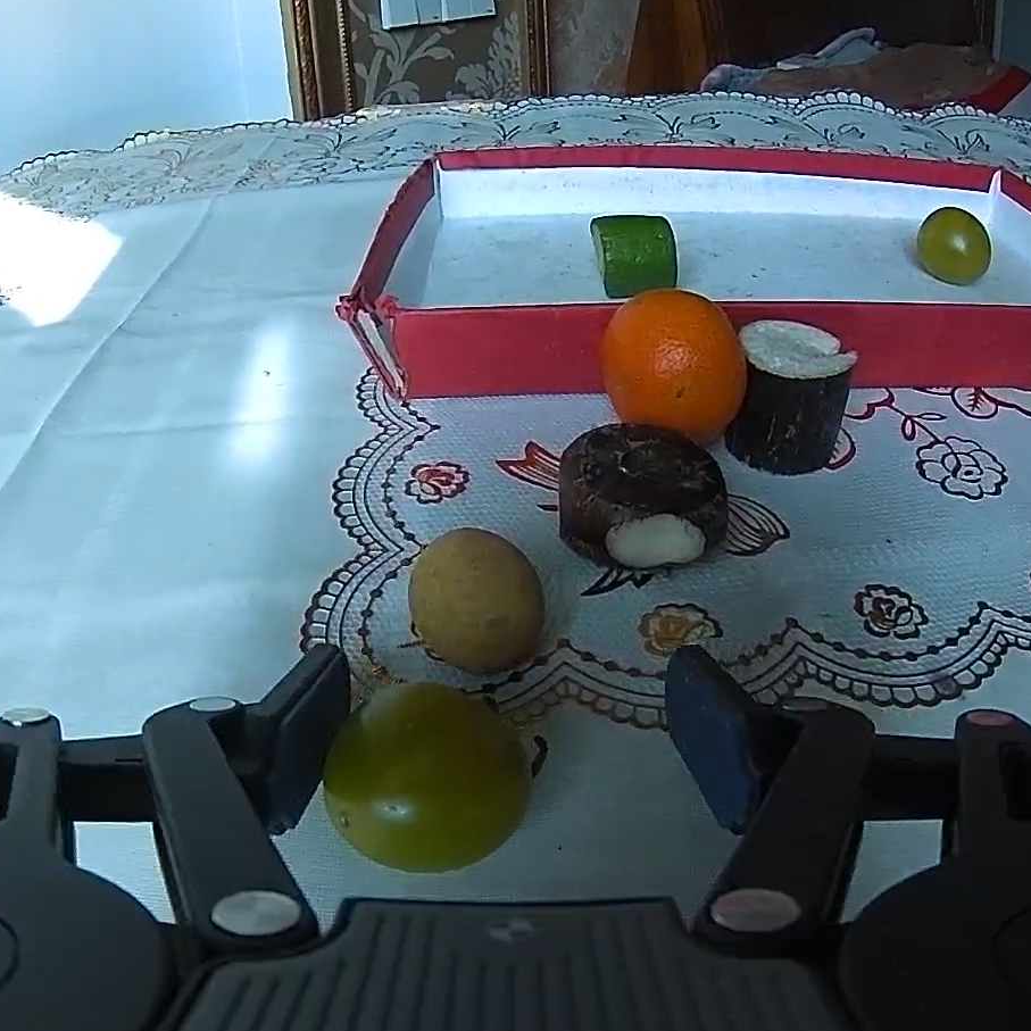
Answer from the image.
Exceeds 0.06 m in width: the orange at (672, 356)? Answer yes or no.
No.

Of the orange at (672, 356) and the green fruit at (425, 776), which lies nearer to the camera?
Looks like the green fruit.

